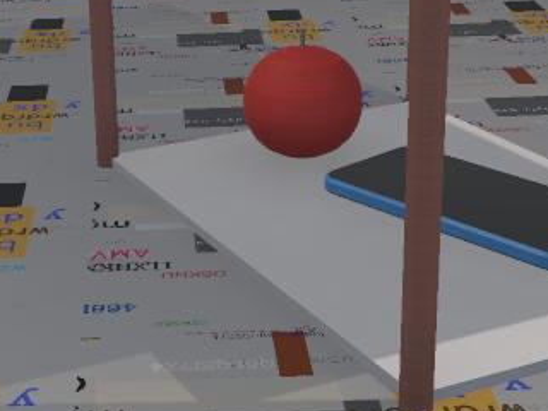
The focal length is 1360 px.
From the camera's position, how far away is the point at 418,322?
1.558 ft

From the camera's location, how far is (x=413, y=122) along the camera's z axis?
0.450 metres

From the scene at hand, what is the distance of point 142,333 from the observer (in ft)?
1.793

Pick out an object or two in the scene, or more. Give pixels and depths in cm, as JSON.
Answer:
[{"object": "phone", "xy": [497, 209], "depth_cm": 63.4}]

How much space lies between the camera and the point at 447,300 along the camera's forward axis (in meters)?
0.564
